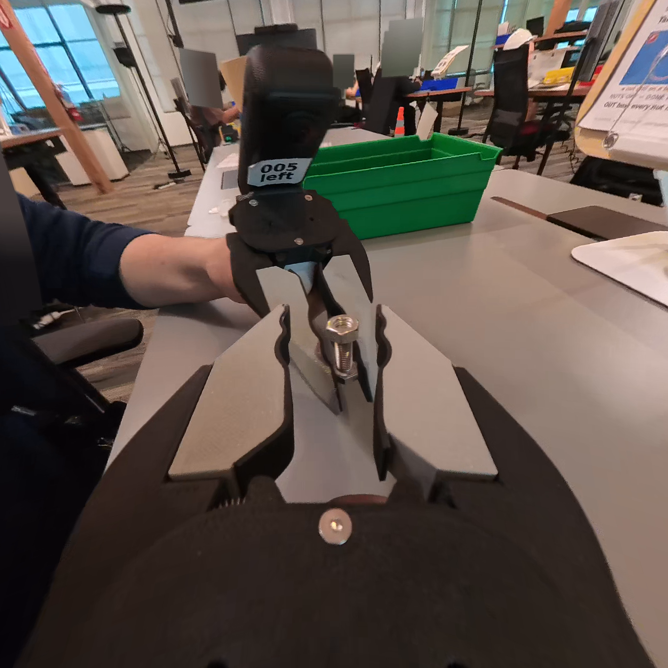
What depth does the camera see pixel (55,322) at in cm? Answer: Approx. 167.6 centimeters
Between pixel (55,322) and pixel (653,350), what's the distance in cm? Answer: Approx. 241.4 centimeters
Okay, pixel (253,101) versus pixel (653,350): which one's closer to the camera? Answer: Pixel (253,101)
From the camera's point of view, is pixel (604,275) or pixel (188,455) farther away? Answer: Pixel (604,275)
